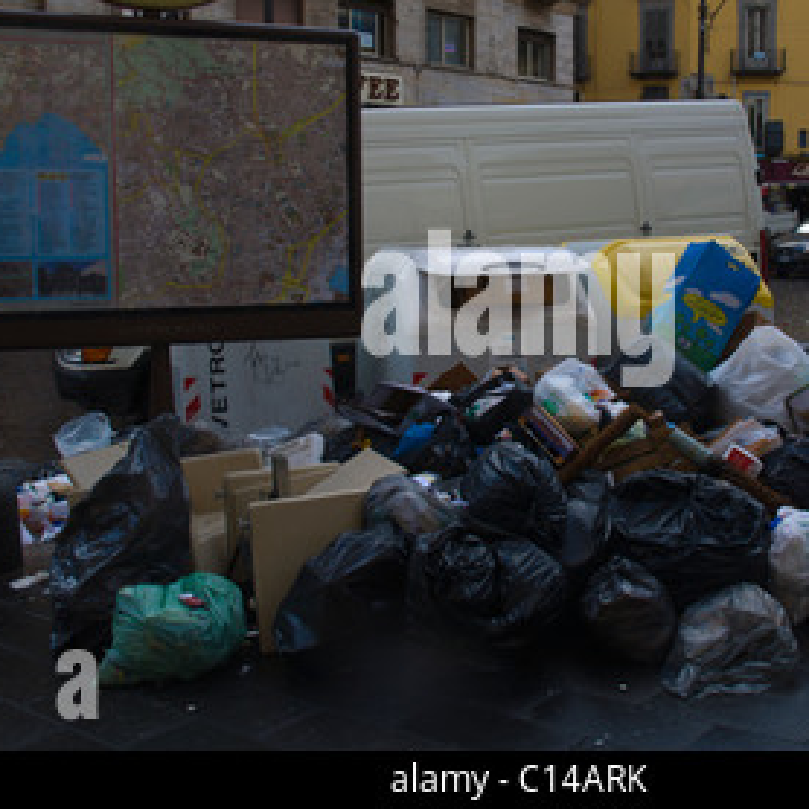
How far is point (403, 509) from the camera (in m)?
4.234
